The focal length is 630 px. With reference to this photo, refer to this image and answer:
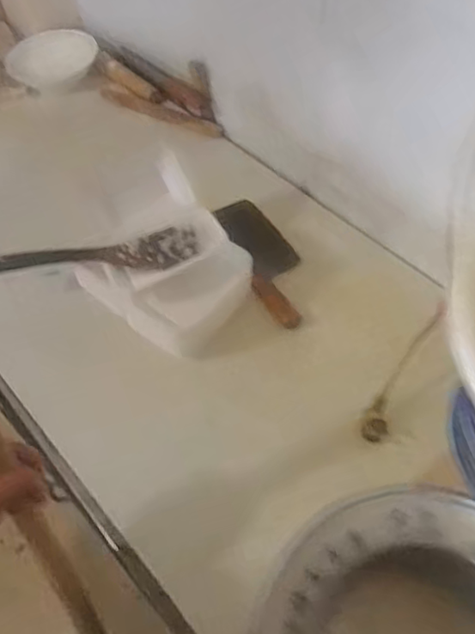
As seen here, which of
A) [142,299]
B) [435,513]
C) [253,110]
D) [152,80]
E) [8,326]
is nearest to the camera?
[435,513]

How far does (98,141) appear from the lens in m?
1.247

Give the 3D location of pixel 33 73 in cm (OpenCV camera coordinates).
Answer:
(-44.4, -52.9, 135.9)

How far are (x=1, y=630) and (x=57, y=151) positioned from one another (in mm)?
1140

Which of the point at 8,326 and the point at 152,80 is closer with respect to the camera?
the point at 8,326

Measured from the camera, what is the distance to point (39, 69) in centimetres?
135.1

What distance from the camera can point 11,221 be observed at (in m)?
1.212

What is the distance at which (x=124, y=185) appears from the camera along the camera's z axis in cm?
119.1

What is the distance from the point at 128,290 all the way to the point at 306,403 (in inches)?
11.57

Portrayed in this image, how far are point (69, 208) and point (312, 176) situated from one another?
46.4 centimetres

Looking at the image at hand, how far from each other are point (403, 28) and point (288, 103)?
239mm

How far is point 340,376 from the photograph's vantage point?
2.859 feet

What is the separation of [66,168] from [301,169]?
465 millimetres

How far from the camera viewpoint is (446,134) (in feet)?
3.250

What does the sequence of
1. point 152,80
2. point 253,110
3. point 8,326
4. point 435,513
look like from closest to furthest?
point 435,513, point 8,326, point 253,110, point 152,80

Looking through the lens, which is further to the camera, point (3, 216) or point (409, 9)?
point (3, 216)

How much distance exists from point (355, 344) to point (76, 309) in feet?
1.469

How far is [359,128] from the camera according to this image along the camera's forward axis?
107.6 centimetres

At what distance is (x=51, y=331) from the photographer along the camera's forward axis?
100.5 centimetres

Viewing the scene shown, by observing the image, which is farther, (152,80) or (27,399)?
(152,80)

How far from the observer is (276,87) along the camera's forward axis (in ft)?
3.636

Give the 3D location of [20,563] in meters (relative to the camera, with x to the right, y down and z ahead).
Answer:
(-0.553, 0.626, 1.601)

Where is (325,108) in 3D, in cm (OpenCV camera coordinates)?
(15.5, -36.4, 108.8)
